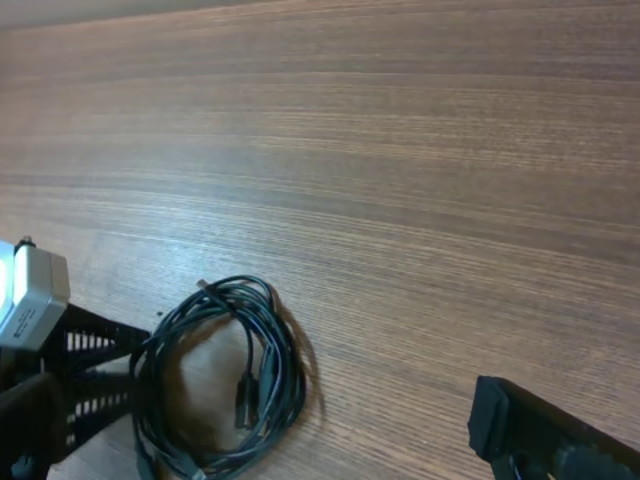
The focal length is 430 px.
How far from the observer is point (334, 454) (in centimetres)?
26.8

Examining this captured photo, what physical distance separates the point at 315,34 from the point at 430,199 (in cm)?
20.8

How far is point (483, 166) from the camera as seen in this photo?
1.027 ft

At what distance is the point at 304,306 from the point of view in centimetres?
30.9

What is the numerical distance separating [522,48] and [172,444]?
1.259 feet

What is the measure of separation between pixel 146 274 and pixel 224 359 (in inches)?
4.34

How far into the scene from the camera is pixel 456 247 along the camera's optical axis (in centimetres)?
29.6

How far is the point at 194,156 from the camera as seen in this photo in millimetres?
395

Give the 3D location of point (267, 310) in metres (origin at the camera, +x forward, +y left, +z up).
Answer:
(0.304, 0.038, -0.049)

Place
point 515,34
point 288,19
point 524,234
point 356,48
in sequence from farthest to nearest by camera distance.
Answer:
1. point 288,19
2. point 356,48
3. point 515,34
4. point 524,234

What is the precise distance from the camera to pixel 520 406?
85 mm

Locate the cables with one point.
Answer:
[282, 350]

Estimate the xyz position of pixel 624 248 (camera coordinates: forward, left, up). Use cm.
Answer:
(27.0, -17.6, -0.5)

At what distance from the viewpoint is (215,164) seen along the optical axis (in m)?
0.38

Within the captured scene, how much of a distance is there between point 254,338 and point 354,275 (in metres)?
0.08

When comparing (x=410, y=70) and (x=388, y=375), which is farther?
(x=410, y=70)

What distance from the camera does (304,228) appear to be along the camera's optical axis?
1.093ft

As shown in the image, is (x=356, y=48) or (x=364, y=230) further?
(x=356, y=48)
